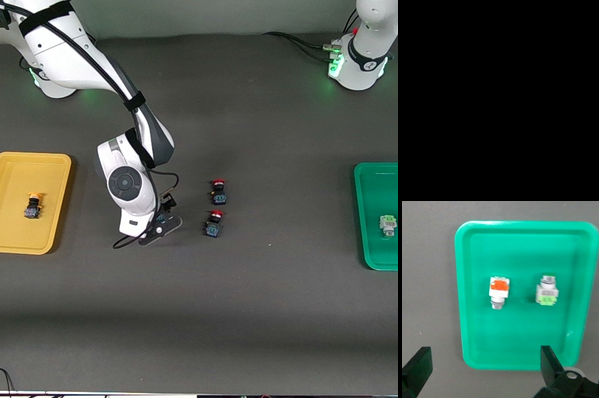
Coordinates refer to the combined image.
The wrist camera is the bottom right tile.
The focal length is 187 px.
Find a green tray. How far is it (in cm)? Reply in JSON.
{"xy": [526, 231], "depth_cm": 34.6}
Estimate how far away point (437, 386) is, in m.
0.50
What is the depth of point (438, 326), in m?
0.44
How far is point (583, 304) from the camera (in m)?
0.38
